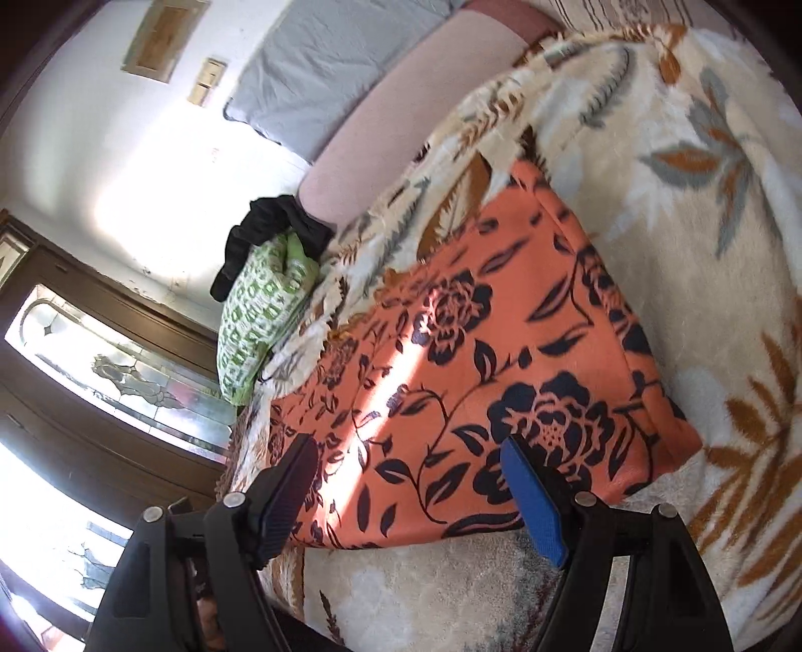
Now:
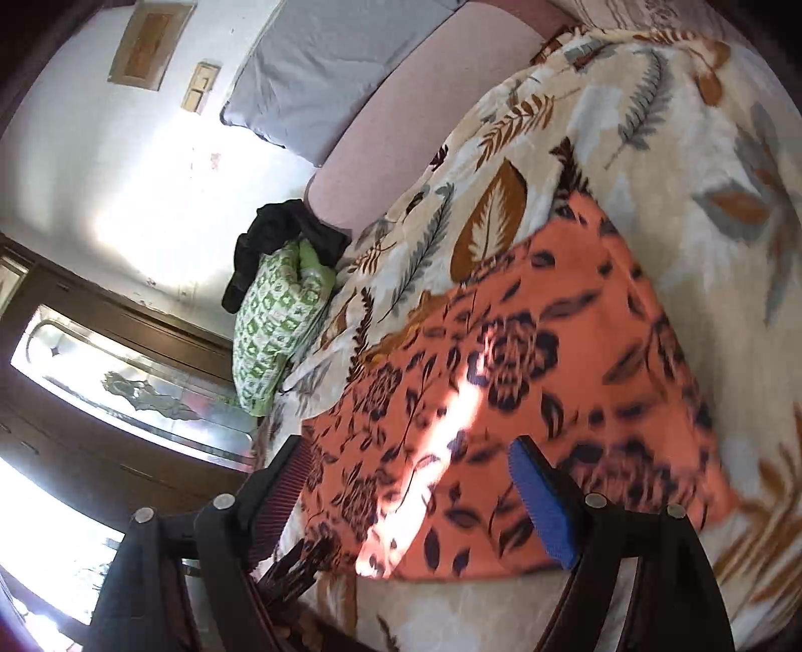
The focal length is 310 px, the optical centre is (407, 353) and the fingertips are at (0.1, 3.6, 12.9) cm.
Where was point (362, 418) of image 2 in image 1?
[321, 390]
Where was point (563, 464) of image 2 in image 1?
[495, 410]
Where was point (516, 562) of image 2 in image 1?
[442, 519]
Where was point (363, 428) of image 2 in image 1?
[320, 399]
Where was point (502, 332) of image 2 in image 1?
[445, 292]
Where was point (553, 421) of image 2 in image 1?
[485, 367]
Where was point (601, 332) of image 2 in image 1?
[529, 274]
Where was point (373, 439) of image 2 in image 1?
[327, 407]
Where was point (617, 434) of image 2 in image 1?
[545, 372]
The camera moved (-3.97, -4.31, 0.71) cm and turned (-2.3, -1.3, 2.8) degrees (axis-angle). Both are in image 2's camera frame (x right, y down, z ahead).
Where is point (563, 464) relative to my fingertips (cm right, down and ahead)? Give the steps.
Same point in image 1: (495, 410)
Lens distortion: too large to triangulate
Estimated depth ~ 15.0 cm
Right of the camera ~ 8.8 cm
Down from the camera ~ 6.2 cm
From the fingertips = (right, down, depth) - fingertips = (8.8, 6.2, 15.0) - (0.1, 3.6, 12.9) = (8.7, 2.6, 2.1) cm
Would the fingertips close on that exact spot? no
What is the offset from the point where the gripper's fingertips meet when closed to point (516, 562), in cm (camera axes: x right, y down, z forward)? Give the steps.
Same point in image 1: (442, 519)
Lens distortion: too large to triangulate
Estimated depth ~ 14.4 cm
Right of the camera ~ 6.4 cm
Down from the camera ~ 12.3 cm
From the fingertips = (right, down, depth) - fingertips = (6.4, 12.3, 14.4) - (0.1, 3.6, 12.9) = (6.3, 8.7, 1.5) cm
Would the fingertips close on that exact spot? no
